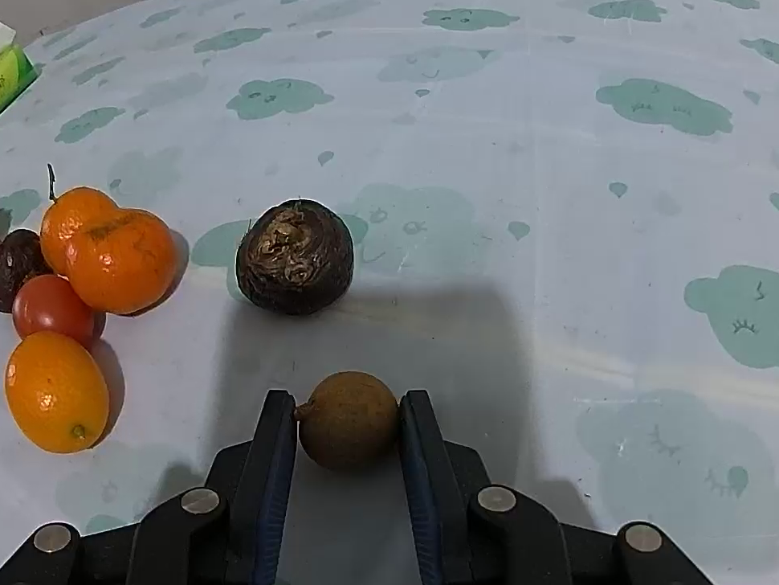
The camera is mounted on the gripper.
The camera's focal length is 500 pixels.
In a photo editor, should I drag the dark brown round fruit at (294,266) right or left to bring it horizontally closer to the oval orange fruit at (58,393)?
left
If this photo were mirrored horizontally, which would appear on the left, the dark brown round fruit at (294,266) or the oval orange fruit at (58,393)?
the dark brown round fruit
